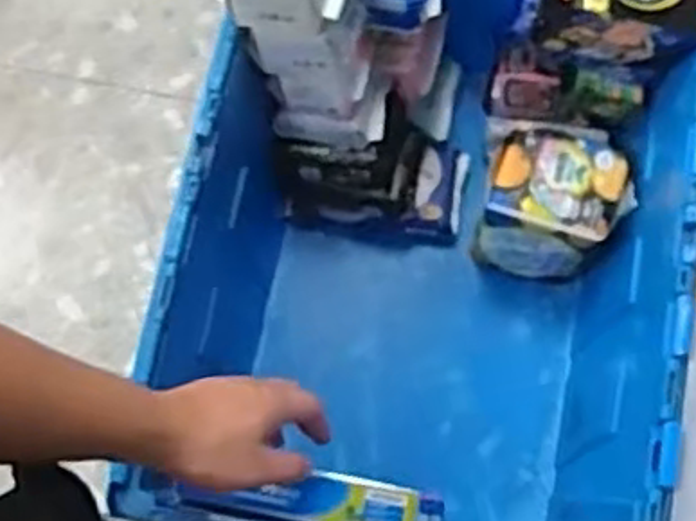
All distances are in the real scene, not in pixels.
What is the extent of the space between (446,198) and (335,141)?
17.0 cm

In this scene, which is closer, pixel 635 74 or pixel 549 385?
pixel 635 74

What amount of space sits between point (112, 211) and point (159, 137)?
0.140m

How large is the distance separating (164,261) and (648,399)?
0.395m

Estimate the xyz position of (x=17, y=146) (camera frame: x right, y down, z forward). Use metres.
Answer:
(-0.528, -0.182, 1.753)

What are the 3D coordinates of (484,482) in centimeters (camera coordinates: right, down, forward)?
(13.8, 22.5, 112.0)

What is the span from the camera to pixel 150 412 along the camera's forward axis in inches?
26.64

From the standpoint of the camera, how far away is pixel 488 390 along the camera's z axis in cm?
114.2

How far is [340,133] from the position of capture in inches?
41.23

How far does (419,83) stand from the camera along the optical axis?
1090 millimetres

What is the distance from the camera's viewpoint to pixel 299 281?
3.887ft

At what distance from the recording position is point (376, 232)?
3.822 ft

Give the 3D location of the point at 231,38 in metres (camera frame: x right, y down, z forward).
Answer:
(-0.098, -0.185, 0.917)

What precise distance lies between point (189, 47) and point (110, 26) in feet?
0.460

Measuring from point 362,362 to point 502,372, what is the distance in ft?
0.482

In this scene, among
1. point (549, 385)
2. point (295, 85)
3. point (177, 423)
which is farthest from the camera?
point (549, 385)

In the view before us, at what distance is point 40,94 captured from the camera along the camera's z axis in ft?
5.830

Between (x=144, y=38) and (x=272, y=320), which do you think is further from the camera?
(x=144, y=38)

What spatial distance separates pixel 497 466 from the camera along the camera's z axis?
1.124m

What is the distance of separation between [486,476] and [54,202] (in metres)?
0.909

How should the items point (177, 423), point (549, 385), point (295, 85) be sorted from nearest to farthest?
point (177, 423)
point (295, 85)
point (549, 385)

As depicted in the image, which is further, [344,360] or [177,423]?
[344,360]

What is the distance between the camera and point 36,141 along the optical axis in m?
1.759
